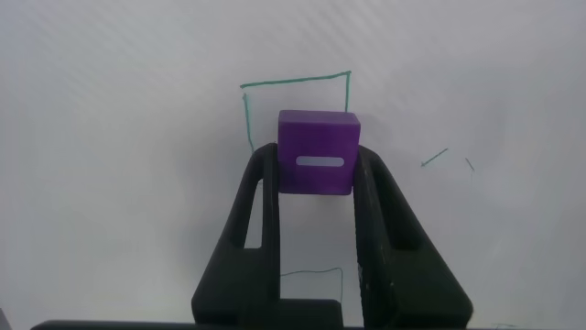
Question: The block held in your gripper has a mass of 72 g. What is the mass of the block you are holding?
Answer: The block I am holding has a mass of 72 g.

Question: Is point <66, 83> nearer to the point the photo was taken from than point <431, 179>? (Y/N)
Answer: Y

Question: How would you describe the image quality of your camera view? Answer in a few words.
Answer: Slightly hazy and soft

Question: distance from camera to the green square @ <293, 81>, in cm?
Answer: 12.6 cm

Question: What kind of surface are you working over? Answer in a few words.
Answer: A pale surface with drawn lines

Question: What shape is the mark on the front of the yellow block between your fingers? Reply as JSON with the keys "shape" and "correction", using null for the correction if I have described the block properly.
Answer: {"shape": "horizontal bar with rounded ends", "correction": "the block is purple, not yellow"}

